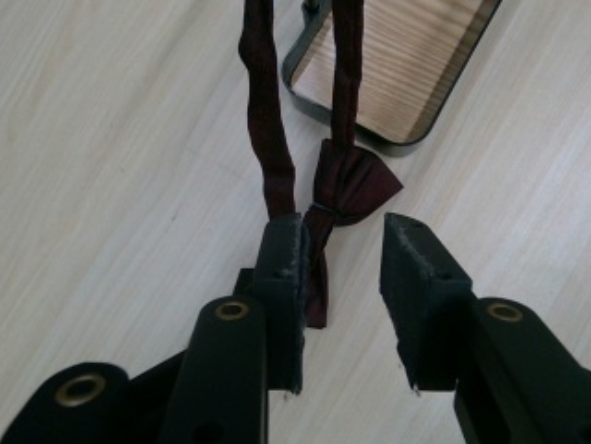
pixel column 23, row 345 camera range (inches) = 11.0
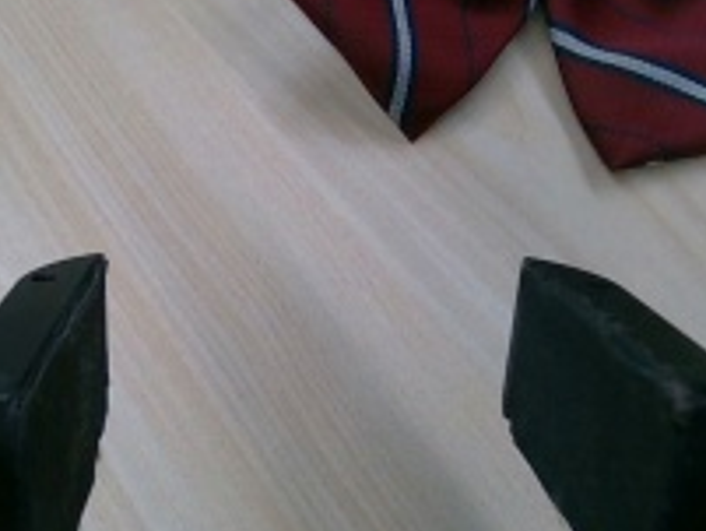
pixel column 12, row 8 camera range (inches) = 8.3
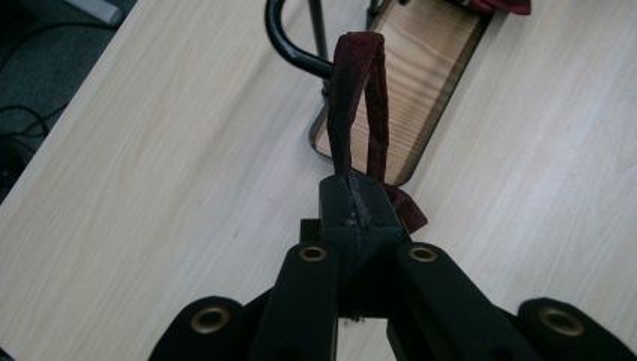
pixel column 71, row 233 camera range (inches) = 13.5
